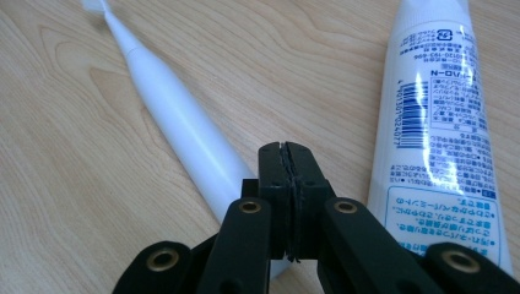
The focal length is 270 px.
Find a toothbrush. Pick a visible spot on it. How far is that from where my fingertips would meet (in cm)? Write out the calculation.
Where the fingertips would meet: at (280, 162), depth ≈ 11.2 cm
Toothbrush: at (215, 167), depth ≈ 12.9 cm
Forward = object depth − fingertip depth = 12.9 − 11.2 = 1.7 cm
Right of the fingertips ≈ -3.0 cm
Down from the fingertips ≈ 0.3 cm
Total distance = √(forward² + right² + down²) = √(1.7² + (-3.0)² + 0.3²) = 3.5 cm
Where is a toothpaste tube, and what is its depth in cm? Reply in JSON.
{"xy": [434, 203], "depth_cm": 10.4}
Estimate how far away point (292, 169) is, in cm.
8.7
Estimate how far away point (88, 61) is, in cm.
18.5
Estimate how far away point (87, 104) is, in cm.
16.8
